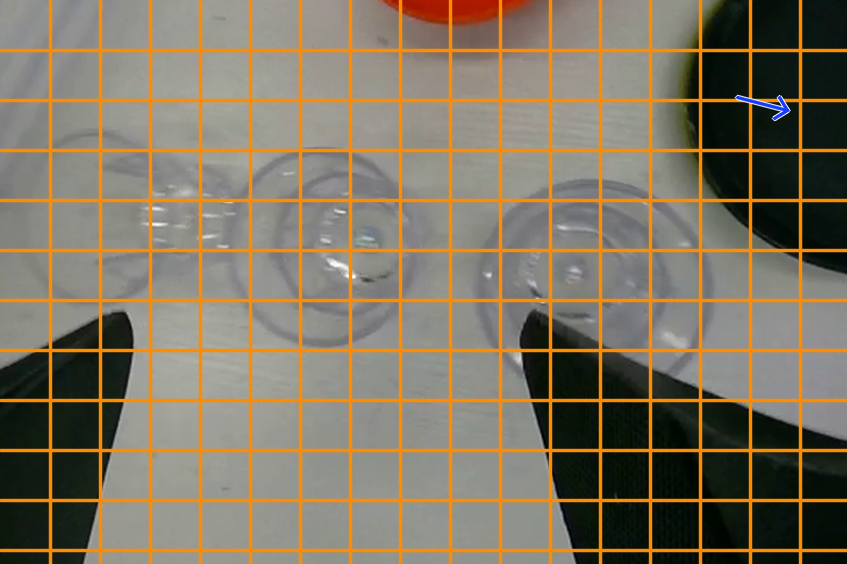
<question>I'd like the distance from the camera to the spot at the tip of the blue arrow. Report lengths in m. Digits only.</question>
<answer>0.285</answer>
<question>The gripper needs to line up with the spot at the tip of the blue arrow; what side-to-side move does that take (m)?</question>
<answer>right: 0.201</answer>
